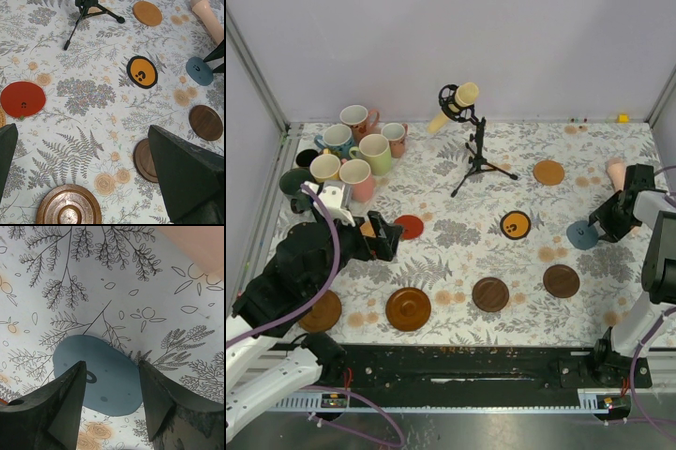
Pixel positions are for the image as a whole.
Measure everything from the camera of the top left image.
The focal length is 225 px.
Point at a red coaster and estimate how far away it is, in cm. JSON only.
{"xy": [22, 99], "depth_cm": 43.6}
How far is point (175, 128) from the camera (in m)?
0.51
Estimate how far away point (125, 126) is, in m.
0.47
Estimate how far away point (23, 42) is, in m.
0.49
